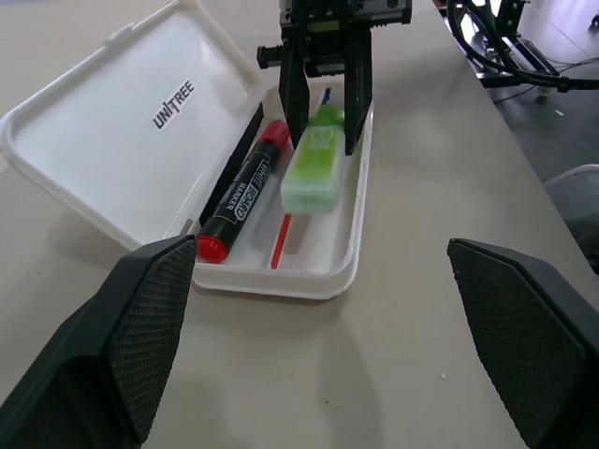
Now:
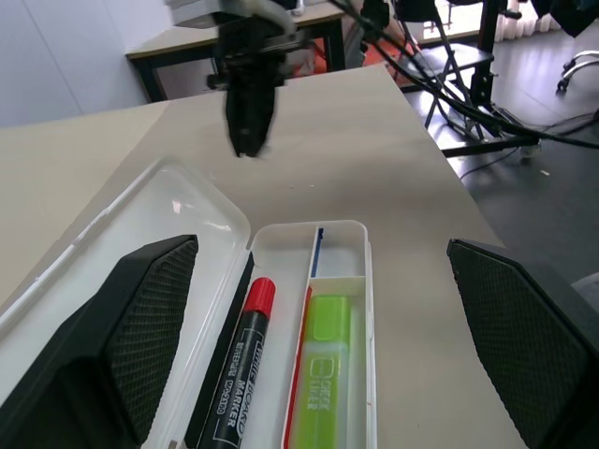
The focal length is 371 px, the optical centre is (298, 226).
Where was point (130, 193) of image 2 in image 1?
[153, 19]
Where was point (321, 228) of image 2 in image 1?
[329, 88]
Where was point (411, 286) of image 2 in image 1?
[403, 136]
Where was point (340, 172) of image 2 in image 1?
hidden
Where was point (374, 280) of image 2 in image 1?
[371, 131]
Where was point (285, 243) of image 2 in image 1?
hidden
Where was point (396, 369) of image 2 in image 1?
[381, 190]
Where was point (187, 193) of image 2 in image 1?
[204, 38]
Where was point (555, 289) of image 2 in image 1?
on the gripper
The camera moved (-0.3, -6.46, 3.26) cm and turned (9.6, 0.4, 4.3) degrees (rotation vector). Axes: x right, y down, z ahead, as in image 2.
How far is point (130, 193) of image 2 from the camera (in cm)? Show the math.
Match in image 1: (153, 19)
Lens distortion: small
Without the rotation = (153, 19) rotated by (-9.6, -0.4, -4.3) degrees = (149, 104)
Parallax in y = 104 - 193 = -89 px
Pixels from centre = 104 - 226 = -122 px
Depth = (focal length * move down - pixels from centre * move ahead) / parallax = (371 * (-6.46) - (-122) * 3.26) / (-89) = (-2396.66 - (-397.72)) / (-89) = -1998.94 / (-89) = 22.5 cm
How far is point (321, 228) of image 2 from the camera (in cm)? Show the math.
Match in image 1: (329, 88)
Lens distortion: small
Without the rotation = (329, 88) rotated by (-9.6, -0.4, -4.3) degrees = (317, 153)
Parallax in y = 153 - 228 = -75 px
Pixels from centre = 153 - 226 = -73 px
Depth = (focal length * move down - pixels from centre * move ahead) / parallax = (371 * (-6.46) - (-73) * 3.26) / (-75) = (-2396.66 - (-237.98)) / (-75) = -2158.68 / (-75) = 28.8 cm
